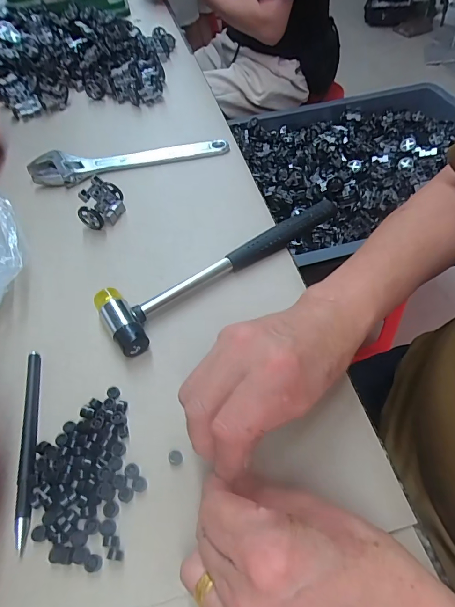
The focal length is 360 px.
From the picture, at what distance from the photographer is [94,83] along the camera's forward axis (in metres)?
0.54

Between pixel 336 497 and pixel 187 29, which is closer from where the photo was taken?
pixel 336 497

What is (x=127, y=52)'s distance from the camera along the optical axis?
1.979ft

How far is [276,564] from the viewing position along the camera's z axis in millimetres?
149

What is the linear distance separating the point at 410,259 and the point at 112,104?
0.50m

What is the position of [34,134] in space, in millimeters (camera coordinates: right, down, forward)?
(-281, -246, 524)

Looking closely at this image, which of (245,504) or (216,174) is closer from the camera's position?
(245,504)

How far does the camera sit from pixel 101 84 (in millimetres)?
554

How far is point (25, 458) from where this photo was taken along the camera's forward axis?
0.24m

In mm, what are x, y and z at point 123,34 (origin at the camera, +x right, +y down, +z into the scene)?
(-174, -449, 600)

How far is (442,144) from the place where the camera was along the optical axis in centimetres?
64.9

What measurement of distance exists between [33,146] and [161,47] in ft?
0.97

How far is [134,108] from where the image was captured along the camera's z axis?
54.1cm

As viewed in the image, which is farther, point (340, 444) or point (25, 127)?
point (25, 127)

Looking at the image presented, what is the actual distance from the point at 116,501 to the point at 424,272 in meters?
0.28

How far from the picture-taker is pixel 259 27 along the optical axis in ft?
2.49

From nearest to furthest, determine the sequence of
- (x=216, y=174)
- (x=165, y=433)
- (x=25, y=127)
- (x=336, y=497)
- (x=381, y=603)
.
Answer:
(x=381, y=603)
(x=336, y=497)
(x=165, y=433)
(x=216, y=174)
(x=25, y=127)

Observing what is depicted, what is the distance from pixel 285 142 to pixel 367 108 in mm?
214

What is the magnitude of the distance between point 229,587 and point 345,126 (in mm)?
780

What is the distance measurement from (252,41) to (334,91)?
1.054 feet

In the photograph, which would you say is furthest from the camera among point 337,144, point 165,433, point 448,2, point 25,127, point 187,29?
point 448,2

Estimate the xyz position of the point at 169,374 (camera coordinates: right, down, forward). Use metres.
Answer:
(-0.046, 0.057, 0.284)

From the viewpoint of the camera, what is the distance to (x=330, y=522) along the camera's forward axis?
0.17 meters
